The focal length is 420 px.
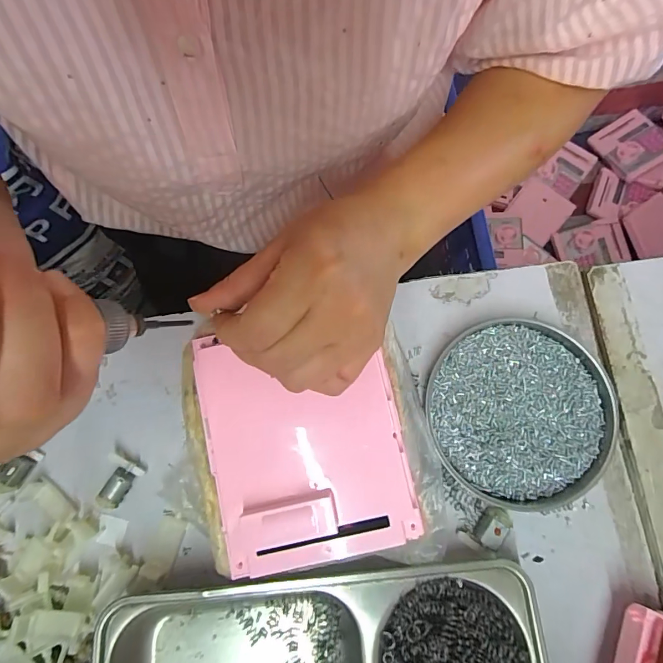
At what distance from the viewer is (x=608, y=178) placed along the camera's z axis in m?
1.026

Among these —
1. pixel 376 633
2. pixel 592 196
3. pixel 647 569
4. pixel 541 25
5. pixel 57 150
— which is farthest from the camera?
pixel 592 196

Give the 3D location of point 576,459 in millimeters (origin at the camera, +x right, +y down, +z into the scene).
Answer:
(180, 94, 305)

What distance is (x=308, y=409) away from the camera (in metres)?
0.279

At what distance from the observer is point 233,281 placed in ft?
0.742

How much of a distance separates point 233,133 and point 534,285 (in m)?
0.262

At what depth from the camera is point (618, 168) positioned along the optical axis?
1018 mm

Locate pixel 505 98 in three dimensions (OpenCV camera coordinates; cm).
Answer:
(11.0, -14.8, 26.3)

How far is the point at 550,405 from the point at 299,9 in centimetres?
30.3

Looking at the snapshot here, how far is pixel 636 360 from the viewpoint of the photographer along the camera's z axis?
12.79 inches

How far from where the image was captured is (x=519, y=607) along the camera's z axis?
274mm

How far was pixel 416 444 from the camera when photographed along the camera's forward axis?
290 mm

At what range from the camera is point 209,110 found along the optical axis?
0.225 m

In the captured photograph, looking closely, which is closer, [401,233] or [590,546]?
[401,233]

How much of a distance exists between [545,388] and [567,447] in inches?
1.75

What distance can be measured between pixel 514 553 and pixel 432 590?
75 mm

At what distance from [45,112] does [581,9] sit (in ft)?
0.957

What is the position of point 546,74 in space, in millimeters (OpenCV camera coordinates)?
(136, -163, 263)

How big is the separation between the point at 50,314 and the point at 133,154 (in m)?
0.140

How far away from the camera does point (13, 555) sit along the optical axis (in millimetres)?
306

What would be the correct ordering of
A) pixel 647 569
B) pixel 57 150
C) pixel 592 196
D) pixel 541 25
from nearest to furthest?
pixel 57 150 < pixel 541 25 < pixel 647 569 < pixel 592 196

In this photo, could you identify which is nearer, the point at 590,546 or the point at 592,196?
the point at 590,546

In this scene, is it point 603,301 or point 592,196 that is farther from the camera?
point 592,196
